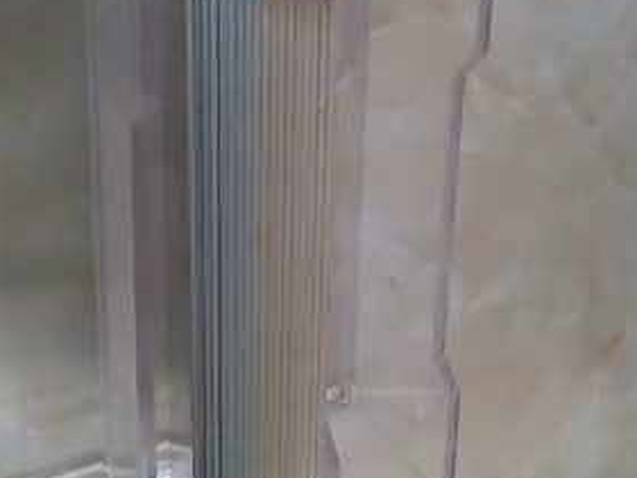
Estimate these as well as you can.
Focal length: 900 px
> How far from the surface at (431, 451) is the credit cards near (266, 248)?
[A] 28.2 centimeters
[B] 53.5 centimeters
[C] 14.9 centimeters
C
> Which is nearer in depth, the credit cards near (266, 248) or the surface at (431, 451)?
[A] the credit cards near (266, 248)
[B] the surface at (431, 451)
A
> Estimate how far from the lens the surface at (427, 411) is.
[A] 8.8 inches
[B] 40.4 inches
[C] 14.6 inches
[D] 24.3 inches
A
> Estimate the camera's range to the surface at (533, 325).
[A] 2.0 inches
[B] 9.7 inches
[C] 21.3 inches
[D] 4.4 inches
B
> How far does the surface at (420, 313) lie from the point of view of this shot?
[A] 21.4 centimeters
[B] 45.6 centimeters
A
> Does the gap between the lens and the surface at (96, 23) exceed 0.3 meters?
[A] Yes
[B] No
B
